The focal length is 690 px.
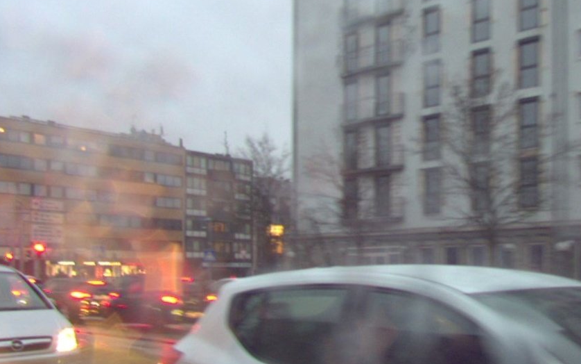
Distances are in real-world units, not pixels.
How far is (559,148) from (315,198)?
625 inches

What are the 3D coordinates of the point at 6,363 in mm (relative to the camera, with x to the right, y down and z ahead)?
(-3141, 1996, 8225)

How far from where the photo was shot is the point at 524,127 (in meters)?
32.0

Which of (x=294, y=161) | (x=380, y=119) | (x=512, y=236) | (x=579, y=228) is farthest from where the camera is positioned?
(x=294, y=161)

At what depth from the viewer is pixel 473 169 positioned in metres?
28.5

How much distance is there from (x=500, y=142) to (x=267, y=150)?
1849 cm

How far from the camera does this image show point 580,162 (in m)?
29.7

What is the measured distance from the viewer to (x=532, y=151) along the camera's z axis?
31.6 meters

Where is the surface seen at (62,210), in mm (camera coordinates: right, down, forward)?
(-14081, 1880, 46524)

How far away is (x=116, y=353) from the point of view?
12.3m

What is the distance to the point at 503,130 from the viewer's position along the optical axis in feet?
108

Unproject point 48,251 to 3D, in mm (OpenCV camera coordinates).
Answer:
(-14736, 4316, 45728)

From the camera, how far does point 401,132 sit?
1478 inches

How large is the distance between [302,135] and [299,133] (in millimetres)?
308

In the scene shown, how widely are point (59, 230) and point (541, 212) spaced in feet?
99.0

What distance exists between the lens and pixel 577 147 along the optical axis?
2985cm

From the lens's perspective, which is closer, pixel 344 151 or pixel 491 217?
pixel 491 217

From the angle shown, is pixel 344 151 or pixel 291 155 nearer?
pixel 344 151

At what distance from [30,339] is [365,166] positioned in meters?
31.9

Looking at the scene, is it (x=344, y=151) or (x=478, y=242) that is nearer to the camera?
(x=478, y=242)

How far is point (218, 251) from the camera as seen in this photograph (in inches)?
1817

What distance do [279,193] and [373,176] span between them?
30.0 feet

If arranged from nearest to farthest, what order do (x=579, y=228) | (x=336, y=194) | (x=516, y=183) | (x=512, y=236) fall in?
1. (x=516, y=183)
2. (x=579, y=228)
3. (x=512, y=236)
4. (x=336, y=194)
